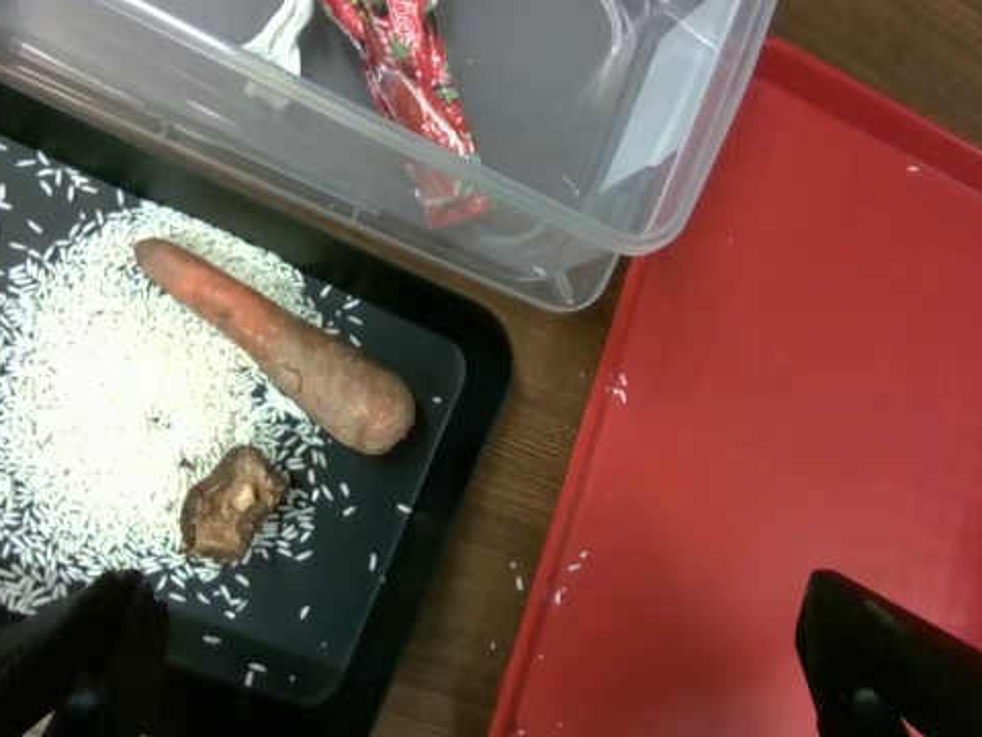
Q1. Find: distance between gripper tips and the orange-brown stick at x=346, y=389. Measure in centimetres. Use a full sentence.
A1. The gap from the gripper tips to the orange-brown stick is around 17.0 cm.

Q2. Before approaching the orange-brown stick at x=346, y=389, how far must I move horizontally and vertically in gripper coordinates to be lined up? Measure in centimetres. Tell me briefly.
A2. It's 5.1 cm left and 4.7 cm down.

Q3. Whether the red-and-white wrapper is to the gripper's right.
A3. No

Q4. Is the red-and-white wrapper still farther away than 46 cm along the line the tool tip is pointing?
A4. No

